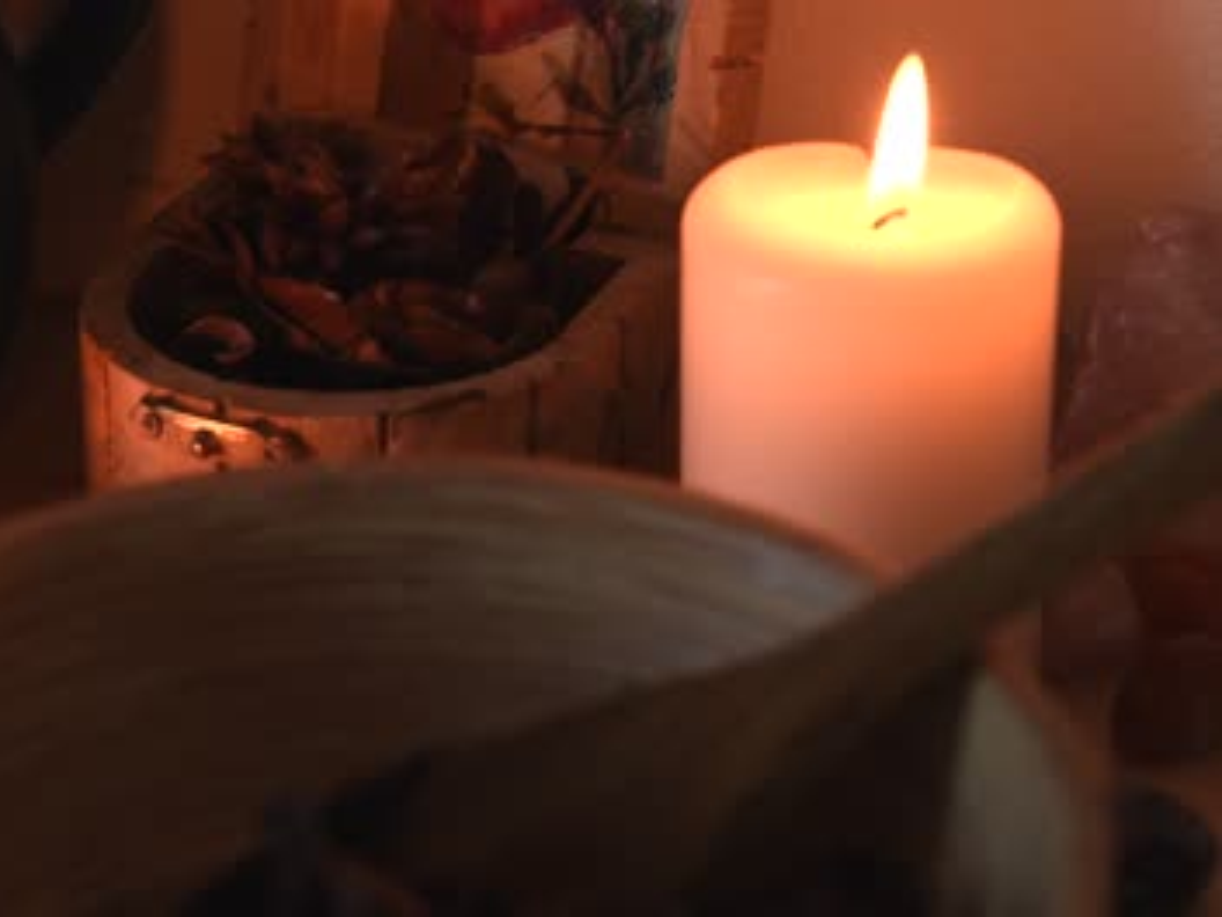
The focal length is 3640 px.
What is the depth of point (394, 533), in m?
0.577
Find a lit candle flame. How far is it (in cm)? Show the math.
Location: (900, 144)
Endpoints: (883, 224), (918, 57)
Span in pixels = sqrt((918 - 883)^2 + (224 - 57)^2) = 171 px
True span ≈ 3.2 cm
Depth = focal length * true span / span in pixels = 3640 * 3.2 / 171 = 68.1 cm
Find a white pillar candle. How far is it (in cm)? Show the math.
Location: (869, 335)
Endpoints: (876, 557), (904, 67)
Span in pixels = sqrt((904 - 876)^2 + (557 - 67)^2) = 491 px
True span ≈ 9.0 cm
Depth = focal length * true span / span in pixels = 3640 * 9.0 / 491 = 66.7 cm
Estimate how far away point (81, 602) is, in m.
0.570
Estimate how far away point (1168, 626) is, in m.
0.692
